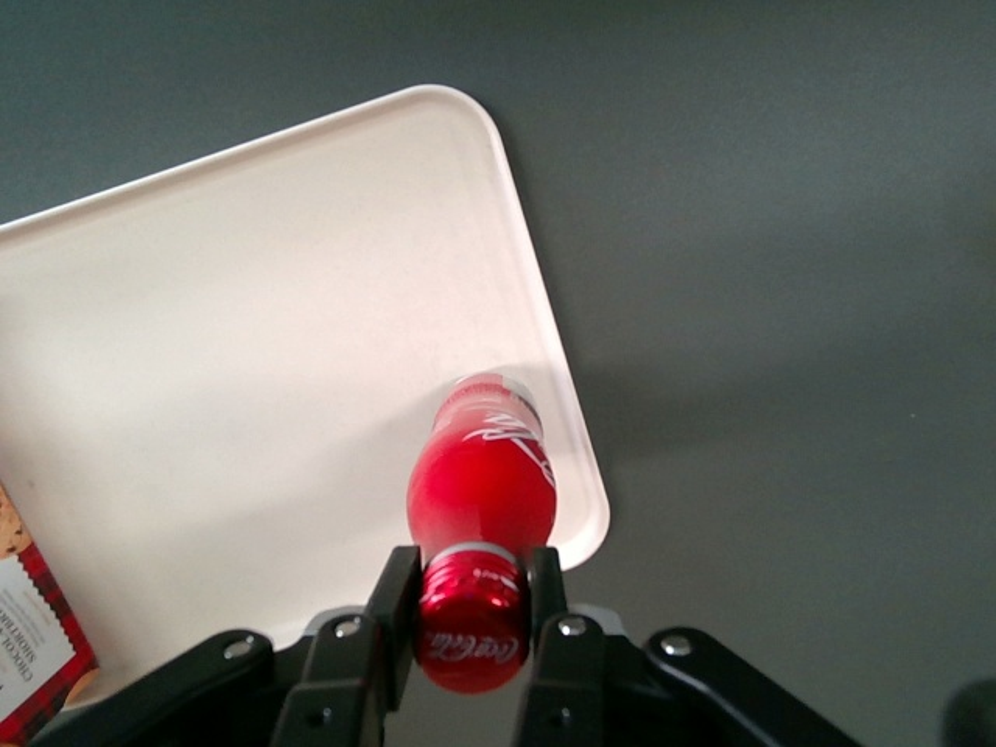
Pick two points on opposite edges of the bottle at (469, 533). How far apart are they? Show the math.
Physical span ≈ 4.1 cm
Opposite edges: (411, 533), (550, 533)
Span in the image = 550 - 411 = 139 px
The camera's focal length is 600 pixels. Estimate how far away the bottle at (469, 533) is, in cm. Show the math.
Depth = focal length × physical span / span in the image = 600 × 4.1 / 139 = 17.7 cm
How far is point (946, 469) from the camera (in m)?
0.34
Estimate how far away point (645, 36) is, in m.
0.29
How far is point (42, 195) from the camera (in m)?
0.29
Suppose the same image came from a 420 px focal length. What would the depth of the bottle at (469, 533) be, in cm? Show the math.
Depth = focal length × physical span / span in the image = 420 × 4.1 / 139 = 12.4 cm
